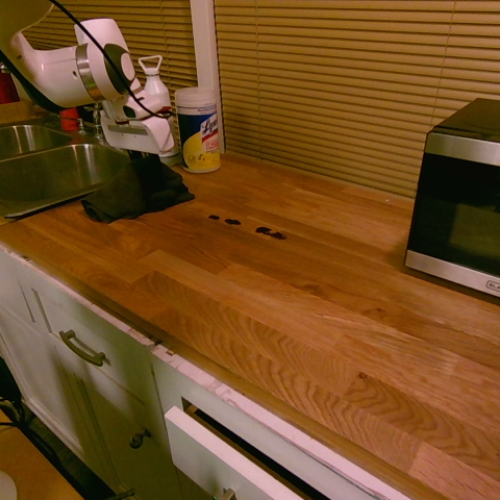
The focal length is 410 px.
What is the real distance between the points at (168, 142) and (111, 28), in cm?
21.8
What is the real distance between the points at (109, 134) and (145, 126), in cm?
16.0
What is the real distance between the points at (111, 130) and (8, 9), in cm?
40.6
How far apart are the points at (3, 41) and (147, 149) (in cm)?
31.8
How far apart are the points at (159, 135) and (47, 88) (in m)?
0.204
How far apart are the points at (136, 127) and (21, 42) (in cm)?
25.3
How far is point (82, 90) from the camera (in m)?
0.706
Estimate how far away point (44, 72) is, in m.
0.684
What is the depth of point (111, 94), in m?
0.725
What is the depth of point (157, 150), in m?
0.841
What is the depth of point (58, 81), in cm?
69.3
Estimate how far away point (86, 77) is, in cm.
69.4
